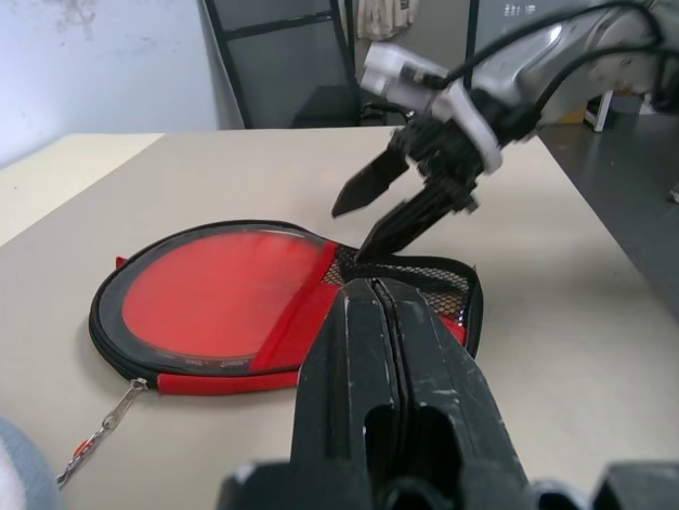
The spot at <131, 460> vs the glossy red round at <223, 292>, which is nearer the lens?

spot at <131, 460>

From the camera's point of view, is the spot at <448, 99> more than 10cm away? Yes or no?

yes

